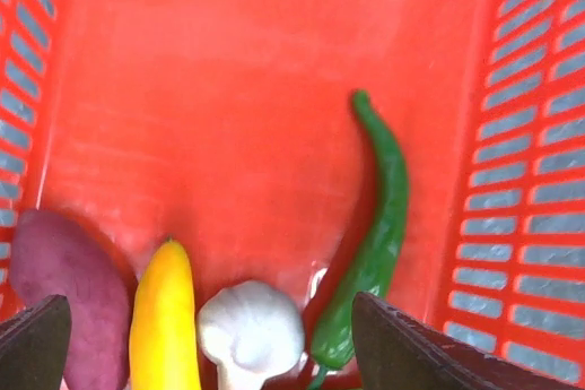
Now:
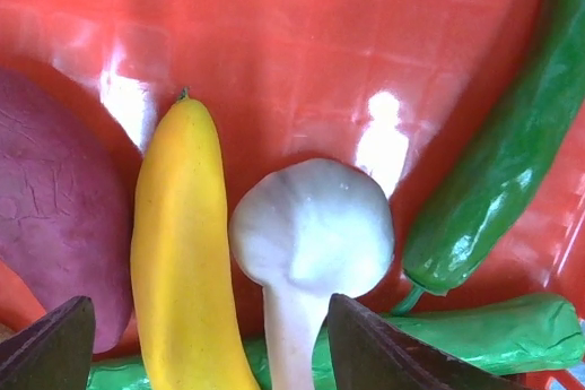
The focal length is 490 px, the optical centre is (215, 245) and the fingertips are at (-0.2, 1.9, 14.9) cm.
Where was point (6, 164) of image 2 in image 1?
[63, 267]
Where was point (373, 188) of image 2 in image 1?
[288, 300]
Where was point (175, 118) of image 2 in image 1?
[165, 249]
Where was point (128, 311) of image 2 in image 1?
[124, 378]
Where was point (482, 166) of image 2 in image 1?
[351, 283]
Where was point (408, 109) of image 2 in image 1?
[307, 253]
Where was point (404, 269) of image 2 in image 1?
[311, 353]
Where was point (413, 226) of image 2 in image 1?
[316, 325]
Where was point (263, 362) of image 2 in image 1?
out of view
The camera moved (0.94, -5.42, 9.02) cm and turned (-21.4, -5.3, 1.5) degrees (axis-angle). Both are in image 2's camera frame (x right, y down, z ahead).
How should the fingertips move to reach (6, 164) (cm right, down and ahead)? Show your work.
Match in image 1: (63, 267)
Lens distortion: small
Without the rotation = (63, 267) rotated by (21.4, 5.3, -1.5) degrees = (103, 83)
Parallax in x = 103 - 6 = 97 px
Pixels from centre = 103 - 215 = -112 px
Depth = (focal length × move right - pixels from centre × move ahead) / parallax = (490 × 0.94 - (-112) × 9.02) / 97 = (460.6 - (-1010.24)) / 97 = 1470.84 / 97 = 15.2 cm
Right of the camera = (x - centre x) × depth / focal length = (6 - 215) × 15.2 / 490 = -6.5 cm
Down from the camera = (y - centre y) × depth / focal length = (164 - 245) × 15.2 / 490 = -2.5 cm
Offset = (right, down, depth) - fingertips = (-6.5, -2.5, 15.2) - (-0.2, 1.9, 14.9) = (-6.3, -4.4, 0.3) cm
Between the fingers? no
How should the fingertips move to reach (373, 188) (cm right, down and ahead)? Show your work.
Match in image 1: (288, 300)
Lens distortion: small
Without the rotation = (288, 300) rotated by (21.4, 5.3, -1.5) degrees = (338, 110)
Parallax in y = 110 - 188 = -78 px
Pixels from centre = 110 - 245 = -135 px
Depth = (focal length × move down - pixels from centre × move ahead) / parallax = (490 × (-5.42) - (-135) × 9.02) / (-78) = (-2655.8 - (-1217.7)) / (-78) = -1438.1 / (-78) = 18.4 cm
Right of the camera = (x - centre x) × depth / focal length = (373 - 215) × 18.4 / 490 = 5.9 cm
Down from the camera = (y - centre y) × depth / focal length = (188 - 245) × 18.4 / 490 = -2.1 cm
Offset = (right, down, depth) - fingertips = (5.9, -2.1, 18.4) - (-0.2, 1.9, 14.9) = (6.1, -4.0, 3.5) cm
Between the fingers? no
